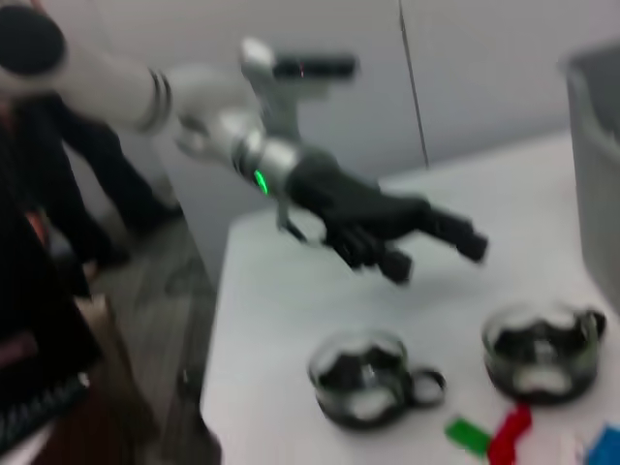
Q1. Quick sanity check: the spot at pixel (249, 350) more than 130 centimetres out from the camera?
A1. no

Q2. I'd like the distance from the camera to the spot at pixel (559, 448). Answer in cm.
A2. 38.1 centimetres

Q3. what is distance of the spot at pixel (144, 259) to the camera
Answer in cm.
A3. 207.0 centimetres

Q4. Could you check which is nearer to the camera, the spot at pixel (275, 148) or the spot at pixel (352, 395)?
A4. the spot at pixel (352, 395)

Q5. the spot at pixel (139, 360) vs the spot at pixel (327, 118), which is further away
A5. the spot at pixel (139, 360)

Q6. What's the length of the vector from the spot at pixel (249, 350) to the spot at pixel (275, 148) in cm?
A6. 19.6 centimetres

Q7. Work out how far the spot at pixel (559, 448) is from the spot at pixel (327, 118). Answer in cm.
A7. 61.2 centimetres

